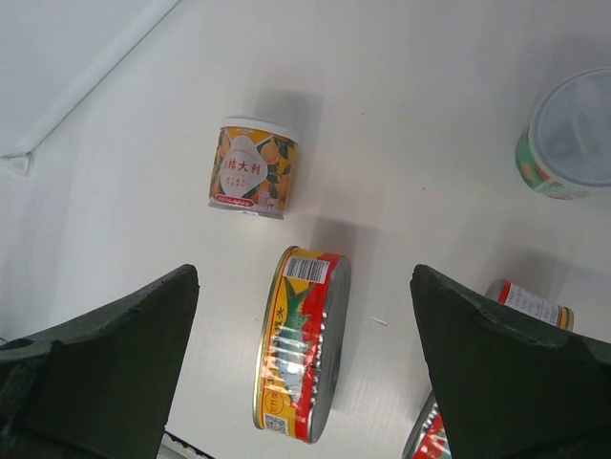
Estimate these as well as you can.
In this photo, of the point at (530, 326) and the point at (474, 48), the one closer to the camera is the point at (530, 326).
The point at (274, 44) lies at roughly 354 millimetres from the camera.
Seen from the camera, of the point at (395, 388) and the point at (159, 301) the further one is the point at (395, 388).
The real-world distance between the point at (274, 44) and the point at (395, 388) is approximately 327 millimetres.
